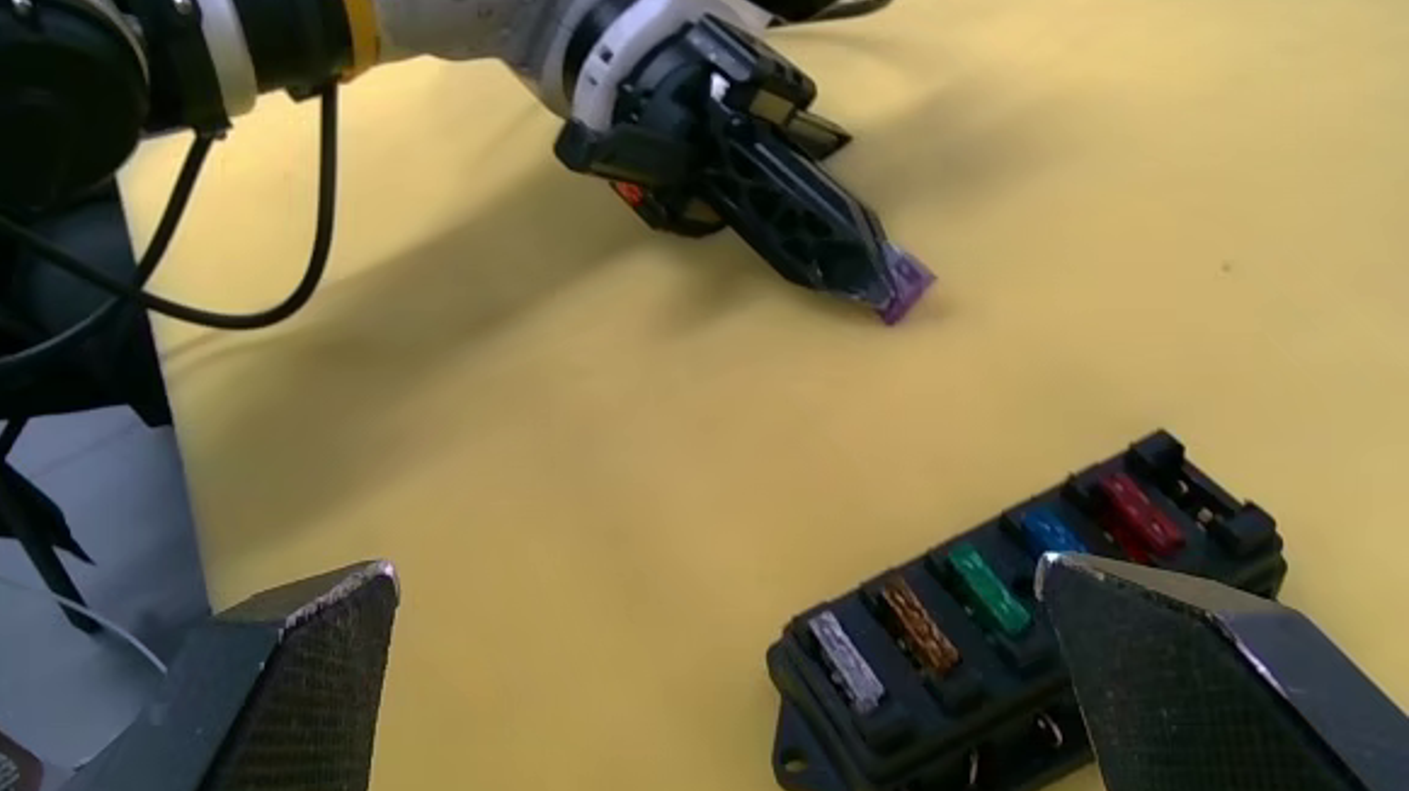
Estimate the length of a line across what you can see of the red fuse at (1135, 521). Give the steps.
Actual size ~ 1.7 cm
Edge pixels: (1102, 488), (1168, 555)
Size in pixels = sqrt((1168 - 1102)**2 + (555 - 488)**2) = 94 px
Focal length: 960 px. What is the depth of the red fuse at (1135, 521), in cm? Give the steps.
Distance = focal length * actual size / size in pixels = 960 * 1.7 / 94 = 17.4 cm
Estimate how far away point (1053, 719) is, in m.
0.173
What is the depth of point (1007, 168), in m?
0.304
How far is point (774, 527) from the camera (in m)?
0.236
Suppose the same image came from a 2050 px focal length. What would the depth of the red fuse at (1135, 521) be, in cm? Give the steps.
Distance = focal length * actual size / size in pixels = 2050 * 1.7 / 94 = 37.1 cm
